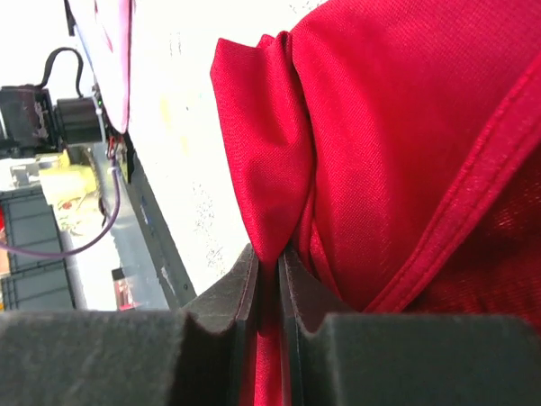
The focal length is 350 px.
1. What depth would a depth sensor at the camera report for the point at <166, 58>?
The camera is 24.5 cm from the point at <166, 58>.
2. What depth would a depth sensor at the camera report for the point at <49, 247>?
The camera is 219.0 cm from the point at <49, 247>.
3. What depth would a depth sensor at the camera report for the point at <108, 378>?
The camera is 3.1 cm from the point at <108, 378>.
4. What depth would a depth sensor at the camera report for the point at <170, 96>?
The camera is 25.5 cm from the point at <170, 96>.
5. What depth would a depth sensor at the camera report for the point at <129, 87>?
The camera is 36.3 cm from the point at <129, 87>.
